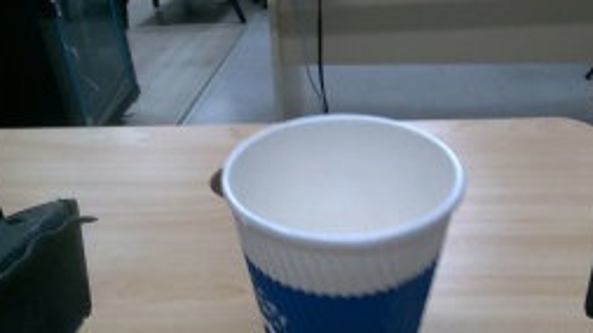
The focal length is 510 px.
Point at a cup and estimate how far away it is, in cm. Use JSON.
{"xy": [345, 181], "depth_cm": 20.9}
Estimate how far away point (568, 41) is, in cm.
137.8
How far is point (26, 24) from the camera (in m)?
1.341
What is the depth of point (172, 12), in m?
3.484
